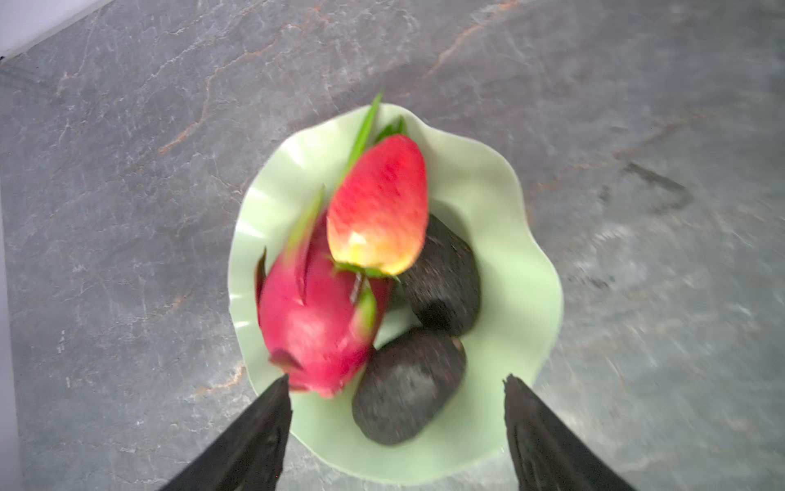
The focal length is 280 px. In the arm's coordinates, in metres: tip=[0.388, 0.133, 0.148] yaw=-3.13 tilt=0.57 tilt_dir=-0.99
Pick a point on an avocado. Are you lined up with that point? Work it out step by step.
Avocado: pixel (412, 377)
Going straight down, the gripper lands at: (430, 331)
Gap right in the picture ≈ -0.007 m
Gap up in the picture ≈ -0.022 m
Picture right, in the arm's axes = (cos(yaw), sin(yaw)) = (cos(-3.13), sin(-3.13)) = (-1.000, -0.012)
Picture up, in the arm's axes = (-sin(yaw), cos(yaw)) = (0.012, -1.000)
Move = gap right · picture right + gap up · picture up = -0.007 · (-1.000, -0.012) + (-0.022) · (0.012, -1.000) = (0.007, 0.022) m
Target = tip + move = (0.388, 0.133) + (0.007, 0.022) = (0.395, 0.155) m
Length of the move = √(0.007² + 0.022²) = 0.023 m
Lined up (within 0.02 m)? 0.023 ≥ 0.02, so no
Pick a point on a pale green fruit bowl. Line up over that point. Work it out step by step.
Pale green fruit bowl: pixel (472, 181)
Going straight down, the gripper lands at: (430, 331)
Gap right in the picture ≈ 0.023 m
Gap up in the picture ≈ 0.082 m
Picture right, in the arm's axes = (cos(yaw), sin(yaw)) = (cos(-3.13), sin(-3.13)) = (-1.000, -0.012)
Picture up, in the arm's axes = (-sin(yaw), cos(yaw)) = (0.012, -1.000)
Move = gap right · picture right + gap up · picture up = 0.023 · (-1.000, -0.012) + 0.082 · (0.012, -1.000) = (-0.022, -0.082) m
Target = tip + move = (0.388, 0.133) + (-0.022, -0.082) = (0.366, 0.051) m
Length of the move = √((-0.022)² + (-0.082)²) = 0.085 m
Lined up already (within 0.02 m)? 0.085 ≥ 0.02, so no
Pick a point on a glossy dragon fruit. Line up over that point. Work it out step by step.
Glossy dragon fruit: pixel (320, 305)
Going straight down, the gripper lands at: (430, 331)
Gap right in the picture ≈ -0.060 m
Gap up in the picture ≈ 0.014 m
Picture right, in the arm's axes = (cos(yaw), sin(yaw)) = (cos(-3.13), sin(-3.13)) = (-1.000, -0.012)
Picture up, in the arm's axes = (-sin(yaw), cos(yaw)) = (0.012, -1.000)
Move = gap right · picture right + gap up · picture up = -0.060 · (-1.000, -0.012) + 0.014 · (0.012, -1.000) = (0.060, -0.013) m
Target = tip + move = (0.388, 0.133) + (0.060, -0.013) = (0.448, 0.120) m
Length of the move = √(0.060² + (-0.013)²) = 0.061 m
Lined up already (within 0.02 m)? 0.061 ≥ 0.02, so no
